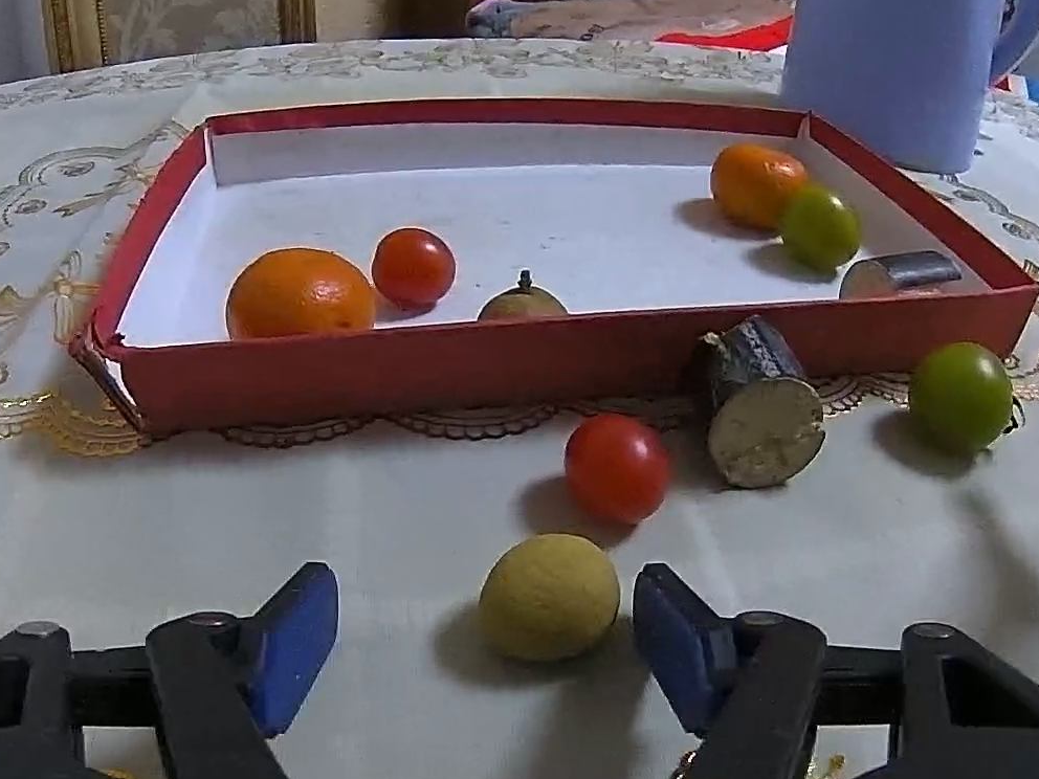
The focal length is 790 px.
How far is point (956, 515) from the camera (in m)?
0.193
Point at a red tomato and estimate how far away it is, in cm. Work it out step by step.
Location: (617, 468)
Edge pixels: (618, 414), (618, 528)
Span in the image = 528 - 414 = 114 px
Actual span ~ 2.8 cm
Distance = focal length * actual span / span in the image = 790 * 2.8 / 114 = 19.4 cm
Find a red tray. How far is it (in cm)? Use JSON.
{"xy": [494, 366], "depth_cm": 21.2}
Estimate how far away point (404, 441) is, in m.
0.214
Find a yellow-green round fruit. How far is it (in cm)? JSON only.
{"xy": [549, 597], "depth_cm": 14.9}
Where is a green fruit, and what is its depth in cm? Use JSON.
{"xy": [960, 395], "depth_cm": 20.4}
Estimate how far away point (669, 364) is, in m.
0.222
